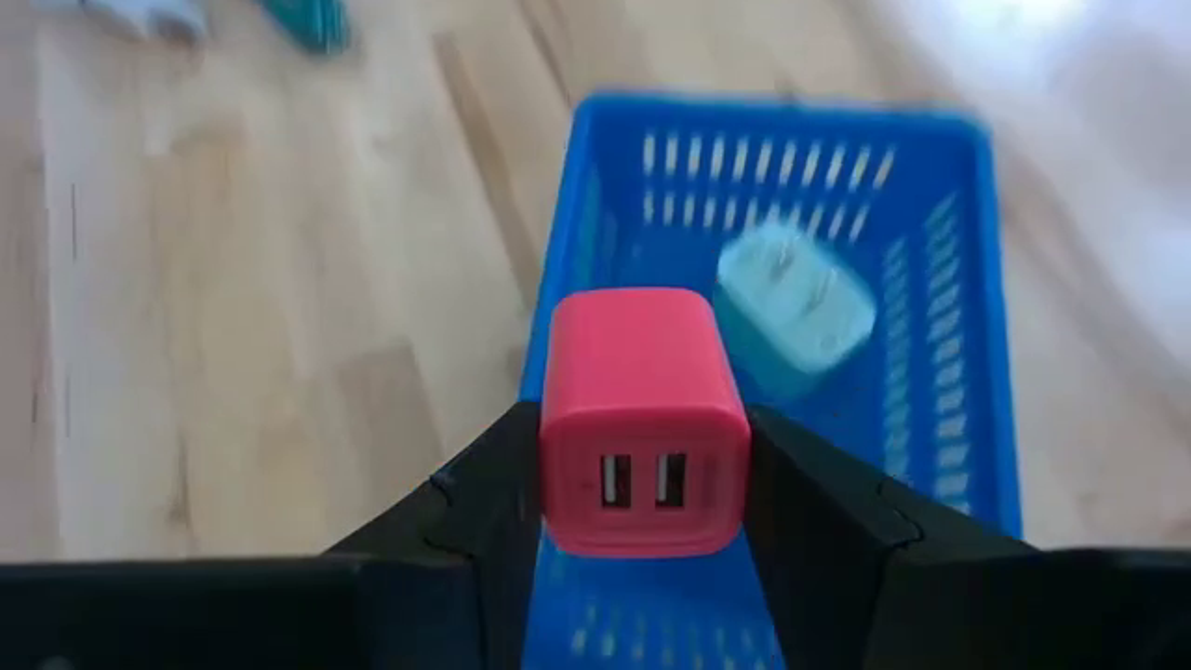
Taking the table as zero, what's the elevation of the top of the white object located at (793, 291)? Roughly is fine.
Around 2 inches.
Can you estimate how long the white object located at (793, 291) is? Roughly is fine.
Around 2 inches.
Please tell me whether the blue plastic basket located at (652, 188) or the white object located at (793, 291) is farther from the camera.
The blue plastic basket.
